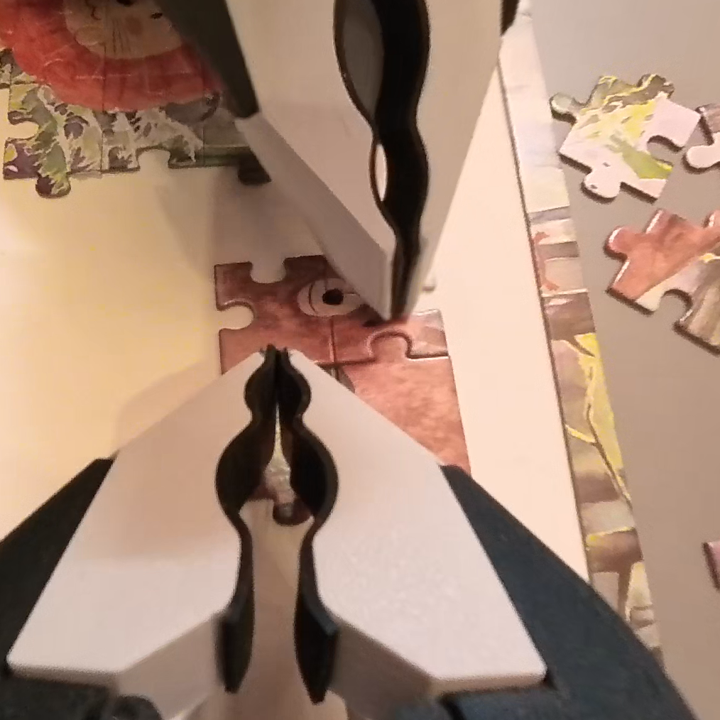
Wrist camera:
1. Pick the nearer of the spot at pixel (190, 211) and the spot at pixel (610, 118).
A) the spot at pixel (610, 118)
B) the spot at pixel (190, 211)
B
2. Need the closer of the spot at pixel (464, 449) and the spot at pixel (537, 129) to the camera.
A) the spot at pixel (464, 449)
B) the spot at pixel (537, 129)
A
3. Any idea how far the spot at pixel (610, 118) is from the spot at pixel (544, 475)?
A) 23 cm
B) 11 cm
B
